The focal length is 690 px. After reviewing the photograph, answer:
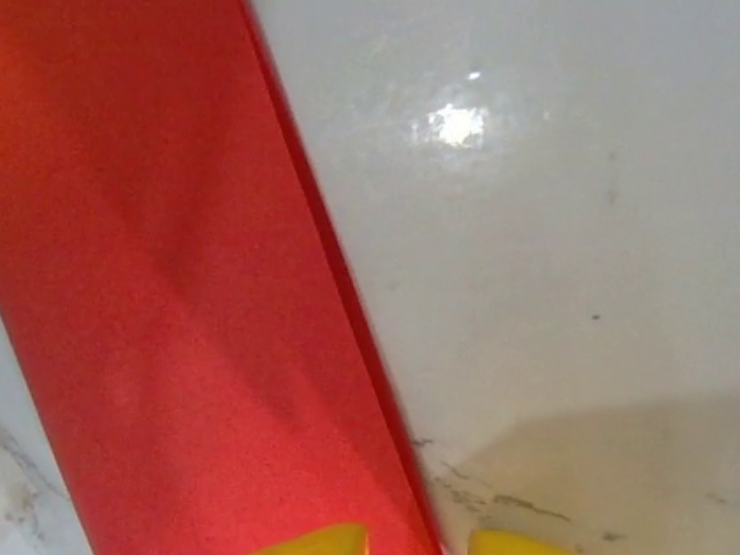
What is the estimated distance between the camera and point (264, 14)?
0.085 m

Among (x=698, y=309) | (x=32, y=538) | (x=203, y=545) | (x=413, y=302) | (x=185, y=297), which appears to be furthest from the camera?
(x=32, y=538)

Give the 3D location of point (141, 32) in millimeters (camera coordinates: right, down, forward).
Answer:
(-32, -34, 99)

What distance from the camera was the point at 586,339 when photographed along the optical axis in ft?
0.235

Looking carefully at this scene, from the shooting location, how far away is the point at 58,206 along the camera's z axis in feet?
0.417

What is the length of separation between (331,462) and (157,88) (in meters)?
0.060

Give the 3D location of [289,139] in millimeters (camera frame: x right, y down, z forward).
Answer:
(-10, -17, 88)

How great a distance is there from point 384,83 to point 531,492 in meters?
0.051

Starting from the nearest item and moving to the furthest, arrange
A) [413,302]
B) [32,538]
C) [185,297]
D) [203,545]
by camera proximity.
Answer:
[413,302], [185,297], [203,545], [32,538]

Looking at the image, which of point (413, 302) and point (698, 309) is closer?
point (698, 309)

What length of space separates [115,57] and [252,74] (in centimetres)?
2.8

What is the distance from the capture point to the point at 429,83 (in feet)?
0.242

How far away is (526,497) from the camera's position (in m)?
0.083

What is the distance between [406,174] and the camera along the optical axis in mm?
79

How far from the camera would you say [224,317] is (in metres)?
0.108

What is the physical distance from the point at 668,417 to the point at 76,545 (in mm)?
159

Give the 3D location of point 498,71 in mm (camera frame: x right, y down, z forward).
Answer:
(13, -21, 69)

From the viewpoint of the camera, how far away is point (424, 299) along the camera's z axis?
3.28 inches

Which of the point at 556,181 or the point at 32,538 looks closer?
the point at 556,181

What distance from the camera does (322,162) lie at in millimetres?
86

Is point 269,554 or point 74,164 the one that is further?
point 74,164

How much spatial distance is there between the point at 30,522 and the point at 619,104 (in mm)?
190
